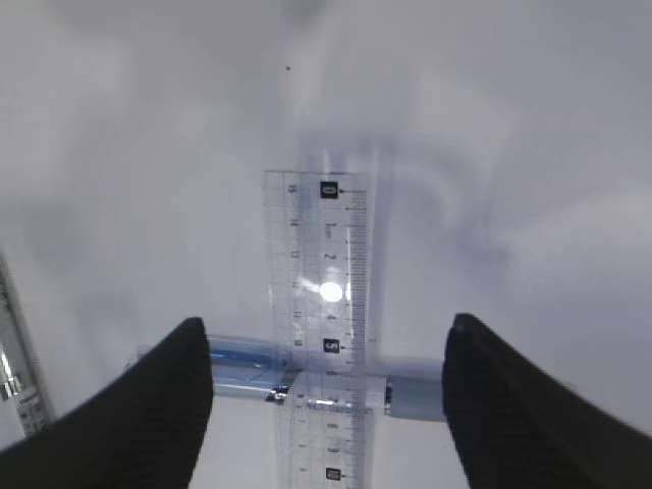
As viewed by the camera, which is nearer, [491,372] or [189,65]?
[491,372]

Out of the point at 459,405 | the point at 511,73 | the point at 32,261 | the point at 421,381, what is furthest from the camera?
the point at 32,261

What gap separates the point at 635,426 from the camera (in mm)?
154

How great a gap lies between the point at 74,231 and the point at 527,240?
15.3 cm

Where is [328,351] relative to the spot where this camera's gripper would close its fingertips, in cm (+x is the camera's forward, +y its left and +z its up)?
(3.4, -0.1, -1.4)

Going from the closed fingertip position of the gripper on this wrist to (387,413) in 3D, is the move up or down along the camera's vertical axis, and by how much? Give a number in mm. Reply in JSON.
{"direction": "down", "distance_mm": 34}

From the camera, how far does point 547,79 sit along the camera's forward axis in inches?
5.44

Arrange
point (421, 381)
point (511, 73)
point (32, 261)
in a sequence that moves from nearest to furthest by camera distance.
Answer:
1. point (511, 73)
2. point (421, 381)
3. point (32, 261)

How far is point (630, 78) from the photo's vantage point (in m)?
0.134

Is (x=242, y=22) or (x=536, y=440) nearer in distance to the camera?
(x=536, y=440)

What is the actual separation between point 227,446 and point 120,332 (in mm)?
58

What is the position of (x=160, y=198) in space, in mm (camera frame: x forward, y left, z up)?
(171, 57, 9)

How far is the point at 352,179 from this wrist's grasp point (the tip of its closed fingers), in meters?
0.041

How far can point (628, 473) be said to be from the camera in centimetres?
6.1

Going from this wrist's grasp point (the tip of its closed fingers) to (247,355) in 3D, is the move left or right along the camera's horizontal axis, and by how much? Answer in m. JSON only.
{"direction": "left", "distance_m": 0.027}

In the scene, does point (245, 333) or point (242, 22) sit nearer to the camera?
point (242, 22)

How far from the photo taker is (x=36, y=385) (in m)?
0.197

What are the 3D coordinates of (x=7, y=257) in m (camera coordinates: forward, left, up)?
(0.189, 0.120, -0.012)

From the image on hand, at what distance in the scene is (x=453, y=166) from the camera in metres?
0.148

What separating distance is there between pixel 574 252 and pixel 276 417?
0.367ft

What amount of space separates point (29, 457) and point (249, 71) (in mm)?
120

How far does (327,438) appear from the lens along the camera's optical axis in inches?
6.64

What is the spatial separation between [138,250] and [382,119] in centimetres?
9.6

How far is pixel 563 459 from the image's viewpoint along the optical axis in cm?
6.5

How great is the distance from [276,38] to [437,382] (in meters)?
0.119

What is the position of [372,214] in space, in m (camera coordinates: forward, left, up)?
(0.157, -0.014, 0.003)

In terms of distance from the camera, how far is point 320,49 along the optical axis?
15.0 centimetres
